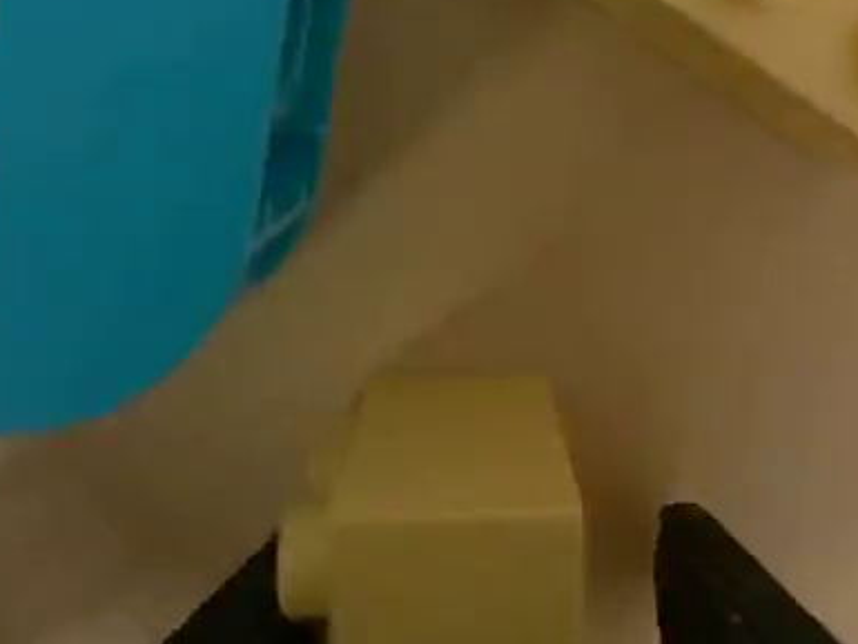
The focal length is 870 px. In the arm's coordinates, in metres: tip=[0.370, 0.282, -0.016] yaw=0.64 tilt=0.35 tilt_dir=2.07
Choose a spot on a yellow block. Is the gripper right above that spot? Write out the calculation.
Yellow block: pixel (455, 591)
Spot straight below the gripper: (498, 558)
Offset right in the image ≈ -0.005 m
Offset up in the image ≈ 0.012 m (measured in the arm's xy plane; from this camera angle, the point appears below the landing spot)
Image right, in the arm's axes = (cos(yaw), sin(yaw)) = (cos(0.64), sin(0.64)) = (0.802, 0.597)
Image up, in the arm's axes = (-sin(yaw), cos(yaw)) = (-0.597, 0.802)
Move = offset right × image right + offset up × image up = -0.005 × (0.802, 0.597) + 0.012 × (-0.597, 0.802) = (-0.011, 0.007) m
New position = tip + move = (0.370, 0.282) + (-0.011, 0.007) = (0.359, 0.289) m
Length of the move = √((-0.011)² + 0.007²) = 0.013 m
Lined up (within 0.02 m)? 0.013 < 0.02, so yes
